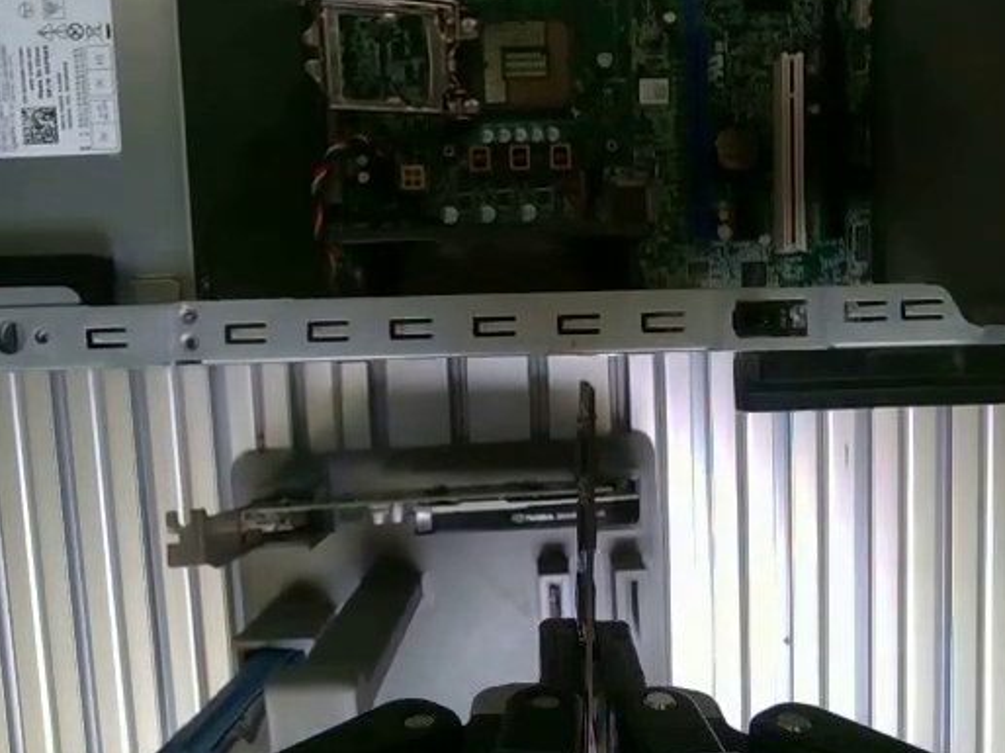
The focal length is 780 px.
the processor chip near <526, 55> width across	1.5 inches
camera depth of the processor chip near <526, 55>	13.7 inches
